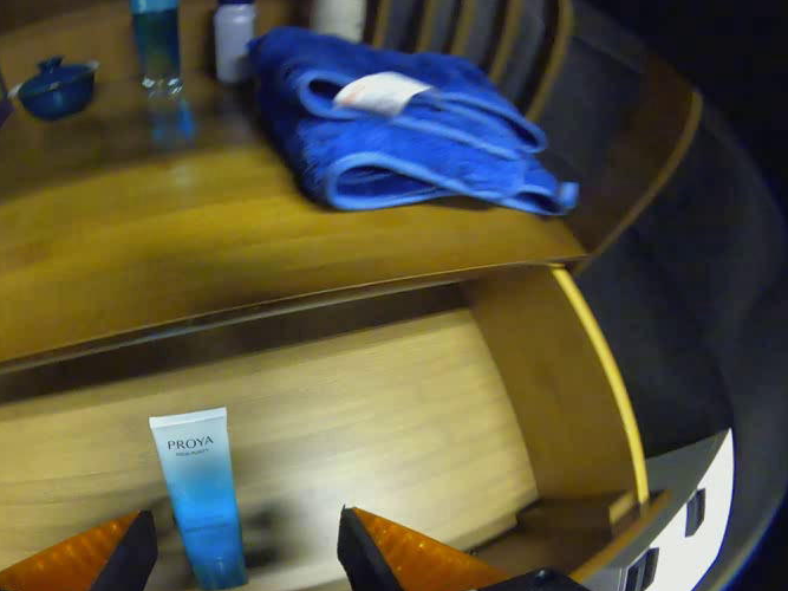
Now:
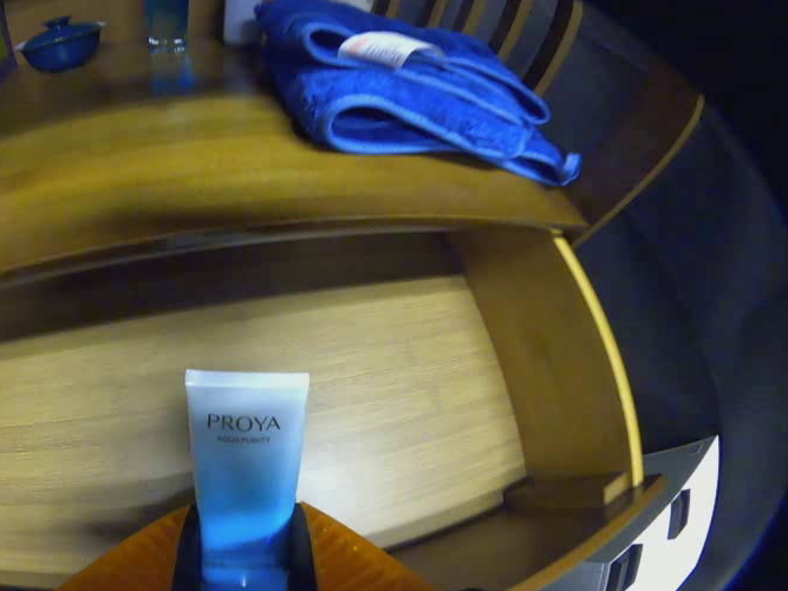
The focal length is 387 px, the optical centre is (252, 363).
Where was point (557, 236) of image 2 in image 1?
[556, 269]
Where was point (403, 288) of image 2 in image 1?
[410, 329]
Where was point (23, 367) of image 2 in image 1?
[50, 423]
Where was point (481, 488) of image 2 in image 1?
[495, 513]
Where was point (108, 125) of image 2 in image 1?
[113, 189]
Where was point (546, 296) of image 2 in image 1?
[548, 328]
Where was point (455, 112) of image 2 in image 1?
[453, 157]
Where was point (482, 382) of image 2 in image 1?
[491, 413]
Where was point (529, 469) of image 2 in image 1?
[541, 491]
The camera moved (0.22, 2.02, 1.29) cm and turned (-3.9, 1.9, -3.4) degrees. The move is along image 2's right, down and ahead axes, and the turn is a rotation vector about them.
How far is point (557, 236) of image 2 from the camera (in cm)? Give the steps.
Match in image 1: (556, 269)
Lens distortion: too large to triangulate
Depth by eye ≈ 17.2 cm
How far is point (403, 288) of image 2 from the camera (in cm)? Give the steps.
Match in image 1: (410, 329)
Lens distortion: too large to triangulate
Depth by eye ≈ 26.1 cm
